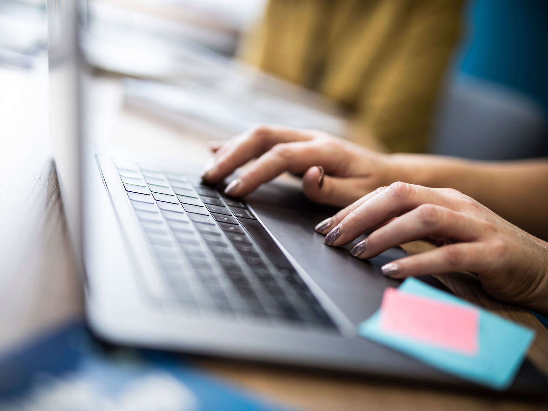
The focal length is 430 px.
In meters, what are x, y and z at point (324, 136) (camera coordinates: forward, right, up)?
(0.63, 0.07, 0.10)

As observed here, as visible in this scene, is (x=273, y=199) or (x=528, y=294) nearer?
(x=528, y=294)

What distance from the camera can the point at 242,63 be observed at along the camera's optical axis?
197 cm

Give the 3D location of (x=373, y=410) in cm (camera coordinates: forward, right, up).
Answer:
(25, 6, -12)

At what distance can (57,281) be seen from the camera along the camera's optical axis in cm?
28

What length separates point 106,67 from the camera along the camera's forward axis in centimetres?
105

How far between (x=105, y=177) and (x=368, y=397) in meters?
0.33

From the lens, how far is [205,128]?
2.70ft

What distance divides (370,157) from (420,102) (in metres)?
1.01

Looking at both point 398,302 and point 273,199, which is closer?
point 398,302

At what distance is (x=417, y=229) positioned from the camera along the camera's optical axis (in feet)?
1.31

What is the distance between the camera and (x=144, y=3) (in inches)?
84.2

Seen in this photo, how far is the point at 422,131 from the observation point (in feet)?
5.09

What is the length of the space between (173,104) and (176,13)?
158cm

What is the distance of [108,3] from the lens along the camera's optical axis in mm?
2091

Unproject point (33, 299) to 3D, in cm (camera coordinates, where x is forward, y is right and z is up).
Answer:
(26, -15, -6)

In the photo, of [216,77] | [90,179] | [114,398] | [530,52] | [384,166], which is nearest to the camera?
[114,398]

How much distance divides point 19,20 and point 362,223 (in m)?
1.36

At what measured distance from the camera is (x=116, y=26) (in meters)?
2.00

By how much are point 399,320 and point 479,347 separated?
6 centimetres

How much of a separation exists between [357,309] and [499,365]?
10cm

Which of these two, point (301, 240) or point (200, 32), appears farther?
point (200, 32)

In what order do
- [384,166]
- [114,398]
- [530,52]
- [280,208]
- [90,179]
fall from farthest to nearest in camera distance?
[530,52] → [384,166] → [280,208] → [90,179] → [114,398]
